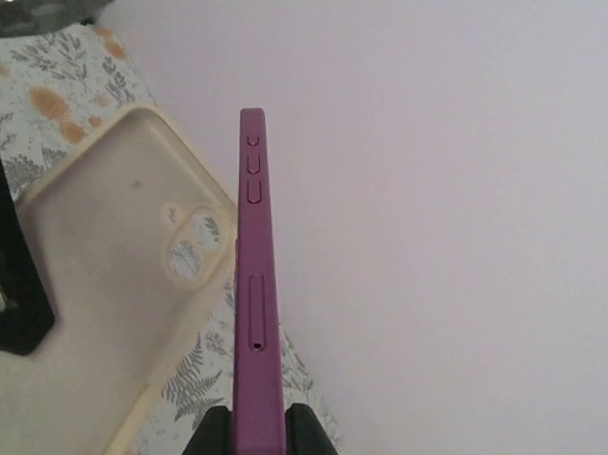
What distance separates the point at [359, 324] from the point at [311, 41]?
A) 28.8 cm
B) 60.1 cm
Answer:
A
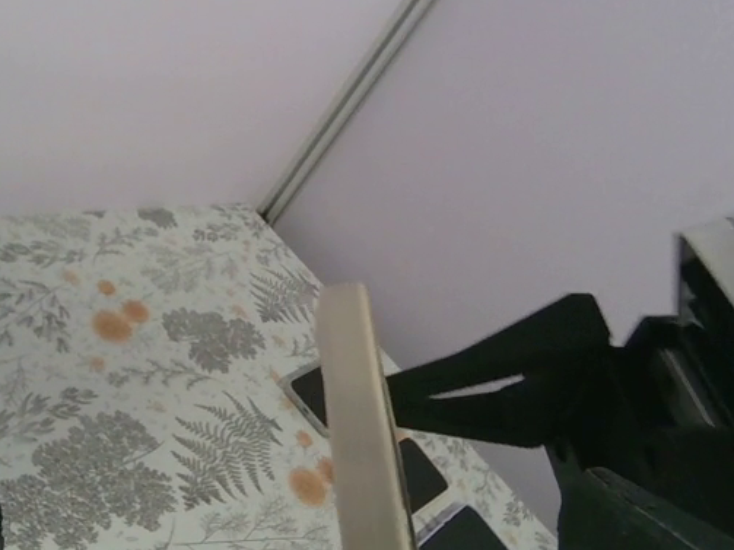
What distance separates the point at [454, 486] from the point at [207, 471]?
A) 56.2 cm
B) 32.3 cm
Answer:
B
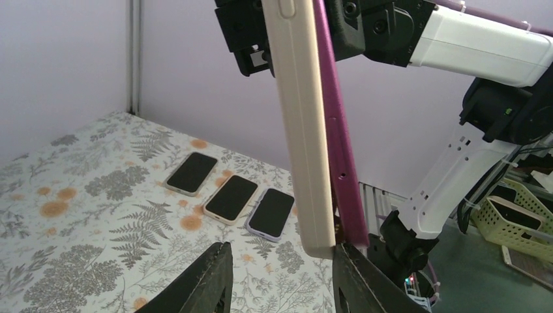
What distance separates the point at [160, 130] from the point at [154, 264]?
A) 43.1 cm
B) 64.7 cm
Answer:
A
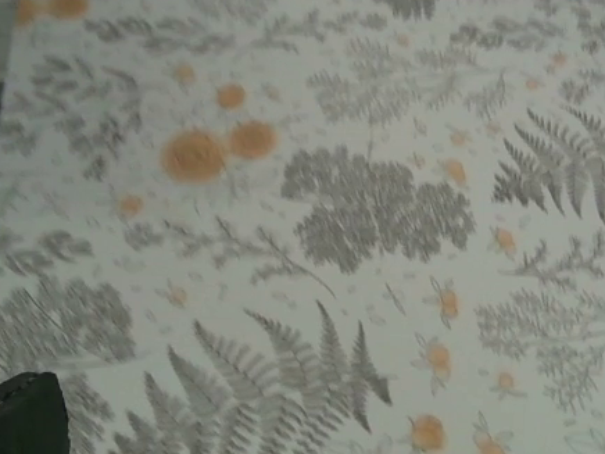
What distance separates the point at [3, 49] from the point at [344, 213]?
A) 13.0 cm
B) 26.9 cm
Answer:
B
